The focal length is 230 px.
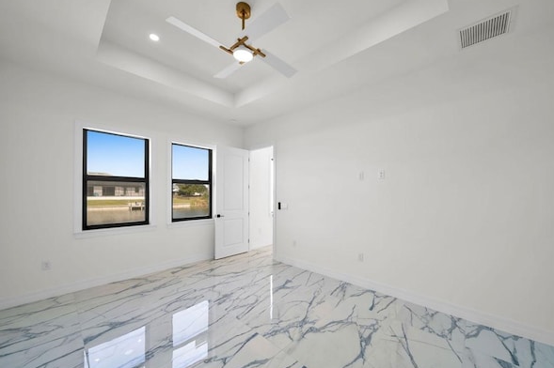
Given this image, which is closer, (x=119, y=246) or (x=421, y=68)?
(x=421, y=68)

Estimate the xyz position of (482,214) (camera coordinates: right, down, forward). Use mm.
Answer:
(2076, 309, 2274)

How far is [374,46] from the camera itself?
7.64ft

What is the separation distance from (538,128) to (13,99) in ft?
17.8

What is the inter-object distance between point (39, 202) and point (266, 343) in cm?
312

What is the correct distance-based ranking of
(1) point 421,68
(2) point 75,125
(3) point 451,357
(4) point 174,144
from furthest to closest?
(4) point 174,144 → (2) point 75,125 → (1) point 421,68 → (3) point 451,357

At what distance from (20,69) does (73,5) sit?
158cm

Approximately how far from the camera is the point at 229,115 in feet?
14.4

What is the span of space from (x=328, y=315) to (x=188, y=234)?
9.34 feet

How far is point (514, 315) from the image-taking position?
207 centimetres

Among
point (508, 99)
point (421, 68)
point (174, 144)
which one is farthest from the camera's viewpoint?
point (174, 144)

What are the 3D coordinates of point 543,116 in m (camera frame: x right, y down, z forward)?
(2.38, -0.60, 2.01)

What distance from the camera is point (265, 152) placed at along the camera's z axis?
5736mm

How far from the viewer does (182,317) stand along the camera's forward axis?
2448mm

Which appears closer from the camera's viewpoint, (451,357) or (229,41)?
(451,357)

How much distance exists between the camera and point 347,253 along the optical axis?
3337 mm

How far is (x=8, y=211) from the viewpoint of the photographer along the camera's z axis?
275cm

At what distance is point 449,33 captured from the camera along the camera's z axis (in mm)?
2114

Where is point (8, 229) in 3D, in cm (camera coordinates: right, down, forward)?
(-299, 52, 275)

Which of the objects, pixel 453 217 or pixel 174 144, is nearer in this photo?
pixel 453 217

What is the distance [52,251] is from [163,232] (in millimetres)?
1306

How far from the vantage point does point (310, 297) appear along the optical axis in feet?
9.45

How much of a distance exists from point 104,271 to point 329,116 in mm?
3945
